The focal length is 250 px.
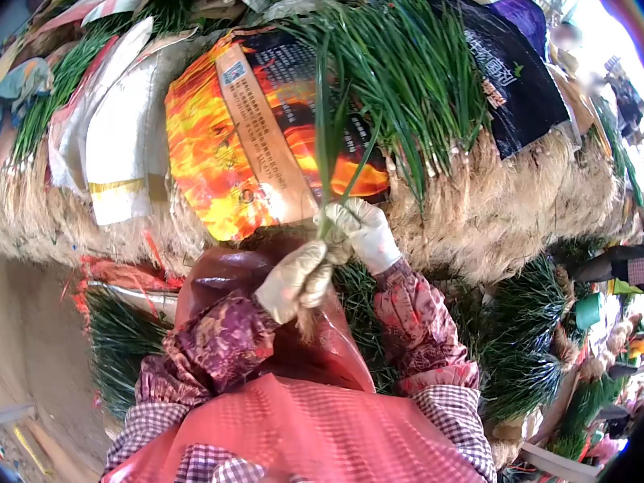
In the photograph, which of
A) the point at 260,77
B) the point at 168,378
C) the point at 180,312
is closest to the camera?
the point at 168,378

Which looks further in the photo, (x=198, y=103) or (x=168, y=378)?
(x=198, y=103)

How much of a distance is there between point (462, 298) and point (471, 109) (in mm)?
766

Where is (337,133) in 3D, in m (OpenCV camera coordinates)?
(0.026, -0.163, 0.351)

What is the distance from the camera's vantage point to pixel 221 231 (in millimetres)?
407

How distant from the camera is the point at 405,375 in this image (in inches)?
12.76

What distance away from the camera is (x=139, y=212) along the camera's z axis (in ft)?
1.31

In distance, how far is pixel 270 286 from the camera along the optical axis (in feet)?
1.00

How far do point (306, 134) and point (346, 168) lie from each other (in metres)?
0.08

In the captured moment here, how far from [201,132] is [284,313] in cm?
34.2

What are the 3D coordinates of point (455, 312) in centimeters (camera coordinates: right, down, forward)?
(50.3, 26.3, 80.5)

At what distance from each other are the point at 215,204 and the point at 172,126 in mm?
213

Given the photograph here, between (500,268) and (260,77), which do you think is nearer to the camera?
(260,77)

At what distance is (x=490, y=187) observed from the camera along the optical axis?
0.39 m

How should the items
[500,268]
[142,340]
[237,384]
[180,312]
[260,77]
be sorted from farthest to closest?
[500,268] → [142,340] → [180,312] → [260,77] → [237,384]

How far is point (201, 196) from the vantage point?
39.4 cm

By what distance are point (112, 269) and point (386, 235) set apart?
2.940ft

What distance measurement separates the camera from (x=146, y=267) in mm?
705

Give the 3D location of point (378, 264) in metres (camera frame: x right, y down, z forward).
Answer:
(0.076, 0.031, 0.325)

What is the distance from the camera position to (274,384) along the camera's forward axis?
26.1 centimetres

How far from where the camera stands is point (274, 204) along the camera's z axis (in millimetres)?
382

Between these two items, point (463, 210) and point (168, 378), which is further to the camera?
point (463, 210)

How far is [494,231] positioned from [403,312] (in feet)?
1.68
